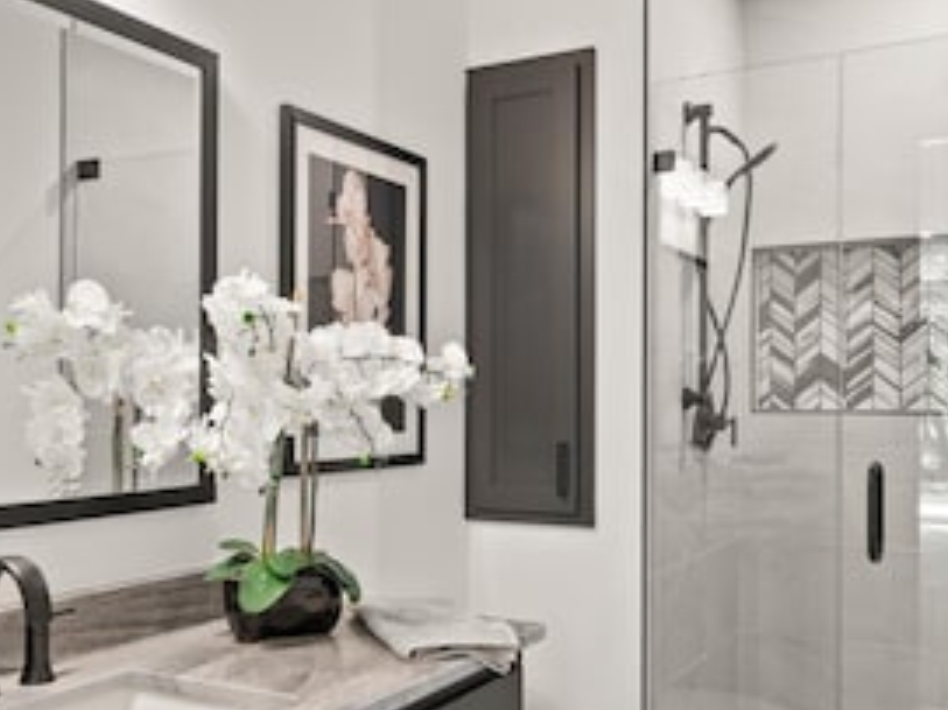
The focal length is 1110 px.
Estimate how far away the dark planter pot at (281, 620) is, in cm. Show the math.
Endpoints: (225, 616), (344, 598)
Actual size ≈ 20.5 cm
Size in the image = √((344 − 225)² + (616 − 598)²) = 120 px
Distance from the camera = focal length × actual size ÷ size in the image = 1110 × 20.5 ÷ 120 = 189.6 cm
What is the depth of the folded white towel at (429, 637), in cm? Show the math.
Endpoints: (358, 622), (524, 644)
Actual size ≈ 28.1 cm
Size in the image = √((524 − 358)² + (644 − 622)²) = 167 px
Distance from the camera = focal length × actual size ÷ size in the image = 1110 × 28.1 ÷ 167 = 186.8 cm
